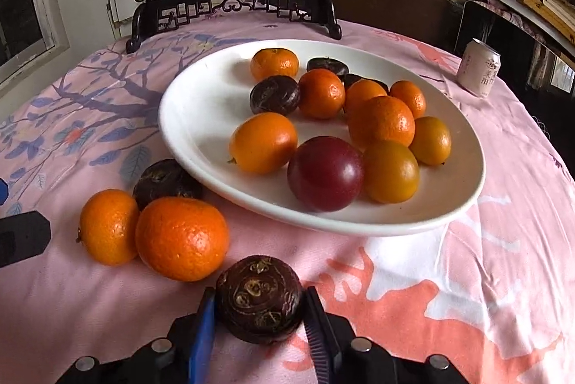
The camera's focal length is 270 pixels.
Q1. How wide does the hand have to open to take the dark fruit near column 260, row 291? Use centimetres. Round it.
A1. 4 centimetres

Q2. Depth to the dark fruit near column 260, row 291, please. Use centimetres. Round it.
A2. 11 centimetres

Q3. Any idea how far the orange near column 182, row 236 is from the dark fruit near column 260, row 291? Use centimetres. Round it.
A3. 4 centimetres

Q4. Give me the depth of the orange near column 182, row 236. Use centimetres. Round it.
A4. 11 centimetres

